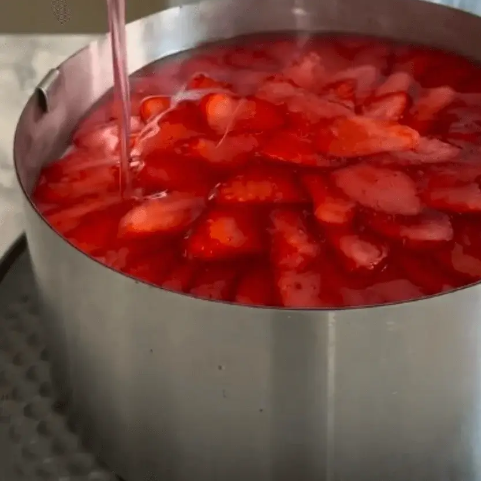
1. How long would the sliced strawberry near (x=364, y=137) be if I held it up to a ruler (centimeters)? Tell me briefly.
Probably 4.0 centimetres.
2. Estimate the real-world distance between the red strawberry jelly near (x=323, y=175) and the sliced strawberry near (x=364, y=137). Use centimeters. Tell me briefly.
Just about 2.7 centimetres.
